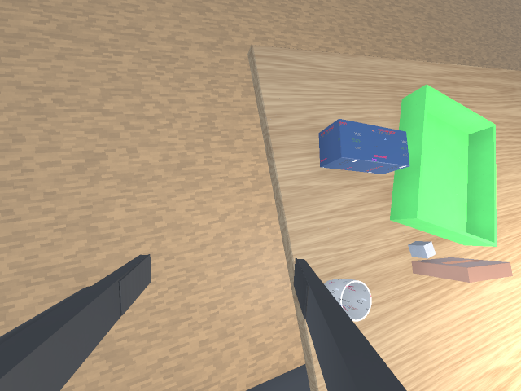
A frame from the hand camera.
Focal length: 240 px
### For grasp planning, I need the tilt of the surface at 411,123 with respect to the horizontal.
90 deg.

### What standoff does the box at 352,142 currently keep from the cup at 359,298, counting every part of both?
0.197 metres.

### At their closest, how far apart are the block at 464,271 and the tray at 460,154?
0.037 metres.

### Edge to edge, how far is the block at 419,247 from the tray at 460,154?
0.026 metres.

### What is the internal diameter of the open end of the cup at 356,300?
0.054 metres.

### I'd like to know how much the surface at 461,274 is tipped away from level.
90 deg.

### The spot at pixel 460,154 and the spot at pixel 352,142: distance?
0.389 metres.

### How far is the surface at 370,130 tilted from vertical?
90 deg.

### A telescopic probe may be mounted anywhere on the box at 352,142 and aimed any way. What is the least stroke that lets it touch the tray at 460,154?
0.032 metres.

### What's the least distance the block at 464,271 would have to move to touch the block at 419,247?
0.008 metres.

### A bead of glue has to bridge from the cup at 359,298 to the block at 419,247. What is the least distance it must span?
0.183 metres.

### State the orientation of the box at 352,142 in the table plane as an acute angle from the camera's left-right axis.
0 deg.

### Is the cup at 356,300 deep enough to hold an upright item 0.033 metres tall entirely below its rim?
Yes.

